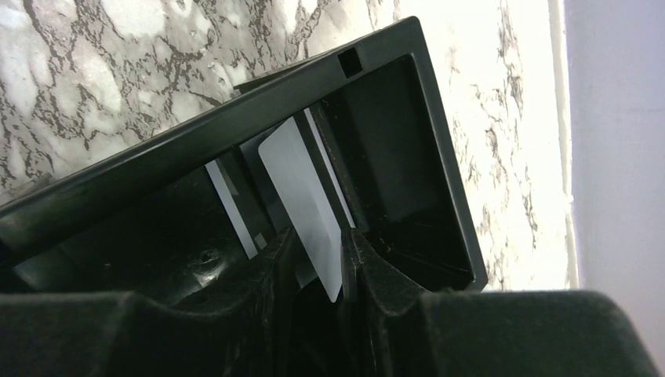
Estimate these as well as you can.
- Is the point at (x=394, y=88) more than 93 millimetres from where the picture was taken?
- yes
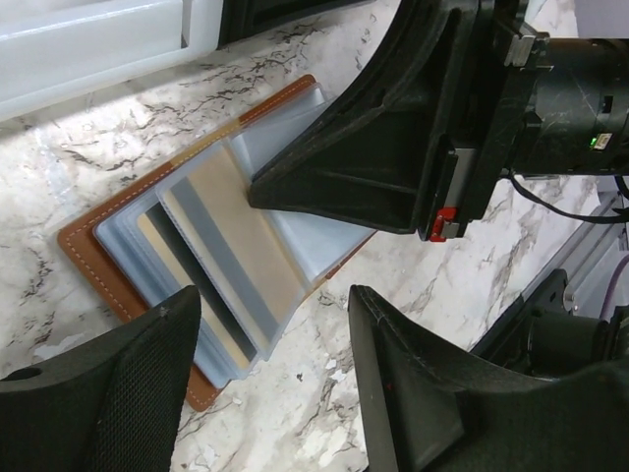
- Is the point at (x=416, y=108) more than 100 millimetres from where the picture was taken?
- yes
